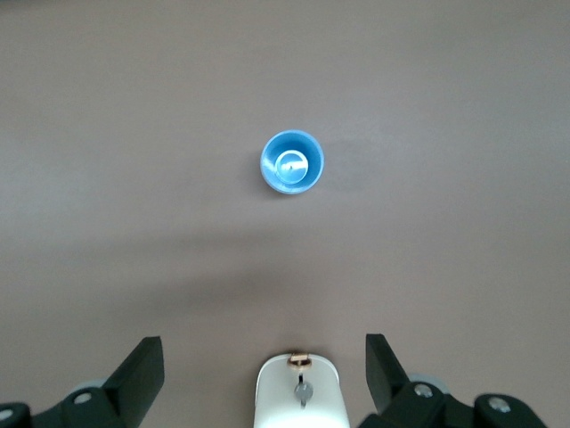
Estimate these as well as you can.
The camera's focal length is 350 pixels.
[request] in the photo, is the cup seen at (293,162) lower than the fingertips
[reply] No.
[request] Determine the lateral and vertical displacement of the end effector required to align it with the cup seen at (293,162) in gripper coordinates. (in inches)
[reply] Right 1.0 in; up 3.9 in.
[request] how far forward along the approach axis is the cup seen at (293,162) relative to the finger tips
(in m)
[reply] 0.400 m.
